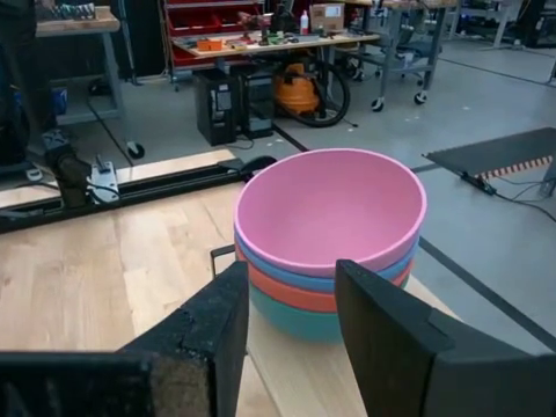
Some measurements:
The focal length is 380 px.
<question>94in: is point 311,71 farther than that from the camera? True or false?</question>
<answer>True.</answer>
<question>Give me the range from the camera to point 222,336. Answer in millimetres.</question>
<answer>64mm.</answer>
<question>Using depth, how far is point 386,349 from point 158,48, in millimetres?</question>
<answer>4764mm.</answer>
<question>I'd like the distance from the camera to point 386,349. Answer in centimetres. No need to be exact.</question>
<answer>7cm.</answer>
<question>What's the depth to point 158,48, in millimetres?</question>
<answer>4224mm.</answer>
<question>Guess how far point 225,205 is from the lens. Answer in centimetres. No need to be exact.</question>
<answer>78cm.</answer>
